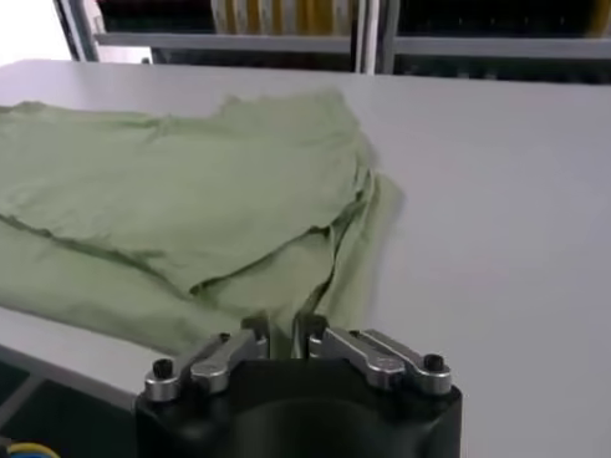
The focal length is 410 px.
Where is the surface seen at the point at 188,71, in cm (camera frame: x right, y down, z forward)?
(-20.5, -27.4, 70.7)

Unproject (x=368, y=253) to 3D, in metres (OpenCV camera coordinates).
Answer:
(0.048, 0.019, 0.325)

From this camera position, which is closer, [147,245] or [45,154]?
[147,245]

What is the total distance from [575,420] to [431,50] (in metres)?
1.042

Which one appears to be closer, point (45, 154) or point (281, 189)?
point (281, 189)

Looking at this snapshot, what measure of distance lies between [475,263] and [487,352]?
79 millimetres

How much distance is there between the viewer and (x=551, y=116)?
1.669 ft

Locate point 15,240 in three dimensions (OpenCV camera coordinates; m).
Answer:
(-0.256, 0.010, 0.344)

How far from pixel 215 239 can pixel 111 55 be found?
2.132m

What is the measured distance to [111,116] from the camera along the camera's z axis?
0.544 m

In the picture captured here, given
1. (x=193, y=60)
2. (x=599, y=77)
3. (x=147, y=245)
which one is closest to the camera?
(x=147, y=245)

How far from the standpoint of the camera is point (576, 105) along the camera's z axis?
52.8 centimetres

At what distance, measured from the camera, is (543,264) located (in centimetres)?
31.2

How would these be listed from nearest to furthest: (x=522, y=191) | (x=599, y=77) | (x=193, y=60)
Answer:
(x=522, y=191), (x=599, y=77), (x=193, y=60)

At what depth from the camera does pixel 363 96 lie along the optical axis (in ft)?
1.906

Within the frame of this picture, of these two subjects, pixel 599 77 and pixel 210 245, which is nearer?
pixel 210 245

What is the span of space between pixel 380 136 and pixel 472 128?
0.107m

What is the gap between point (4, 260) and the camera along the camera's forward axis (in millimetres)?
323

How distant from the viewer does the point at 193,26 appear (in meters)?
1.260

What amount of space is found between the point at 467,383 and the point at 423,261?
10.0 centimetres

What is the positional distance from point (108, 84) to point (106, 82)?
0.038 ft

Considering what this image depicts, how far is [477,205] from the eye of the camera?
0.371m

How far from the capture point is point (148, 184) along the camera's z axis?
0.411 m
